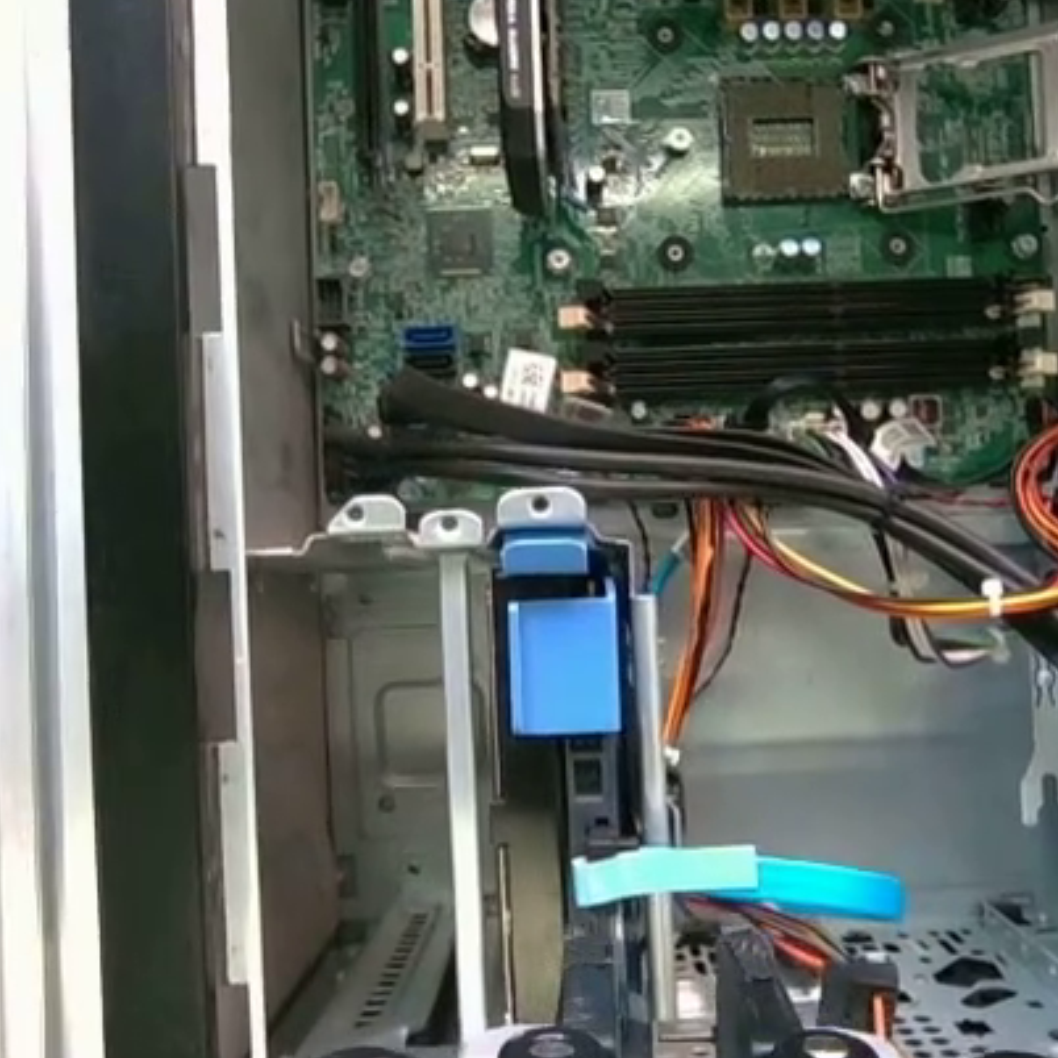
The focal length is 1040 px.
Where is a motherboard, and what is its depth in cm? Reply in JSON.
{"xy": [625, 185], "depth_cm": 34.9}
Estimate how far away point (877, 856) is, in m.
0.363
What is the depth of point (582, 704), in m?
0.205
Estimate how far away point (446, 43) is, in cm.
34.4
